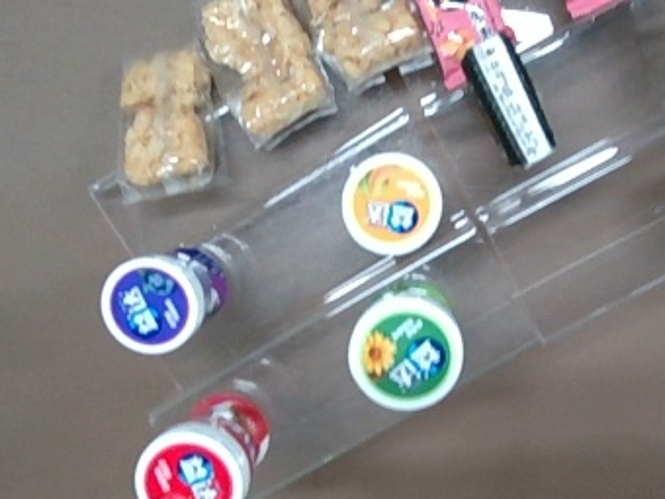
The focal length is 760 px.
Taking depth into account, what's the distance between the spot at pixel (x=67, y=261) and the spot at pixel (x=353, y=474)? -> 28.5 cm
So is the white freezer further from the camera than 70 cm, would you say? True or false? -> The camera can't see the white freezer from here.
